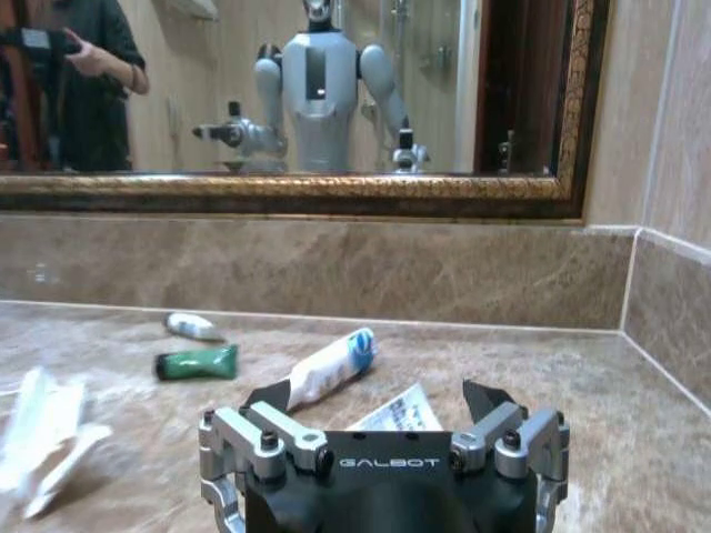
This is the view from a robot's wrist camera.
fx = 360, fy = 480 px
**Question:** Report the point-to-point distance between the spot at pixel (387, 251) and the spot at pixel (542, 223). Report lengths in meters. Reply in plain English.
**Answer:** Around 0.235 meters.

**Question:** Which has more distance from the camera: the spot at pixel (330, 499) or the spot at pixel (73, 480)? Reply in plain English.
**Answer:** The spot at pixel (73, 480), by depth.

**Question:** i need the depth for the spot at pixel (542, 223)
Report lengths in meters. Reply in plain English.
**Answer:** The spot at pixel (542, 223) sits about 0.541 meters away.

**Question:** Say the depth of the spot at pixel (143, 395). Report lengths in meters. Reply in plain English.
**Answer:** It's about 0.435 meters away.

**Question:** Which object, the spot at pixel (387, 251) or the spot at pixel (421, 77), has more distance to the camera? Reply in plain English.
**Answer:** That would be the spot at pixel (421, 77).

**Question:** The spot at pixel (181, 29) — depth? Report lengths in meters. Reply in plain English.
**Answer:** Around 2.602 meters.

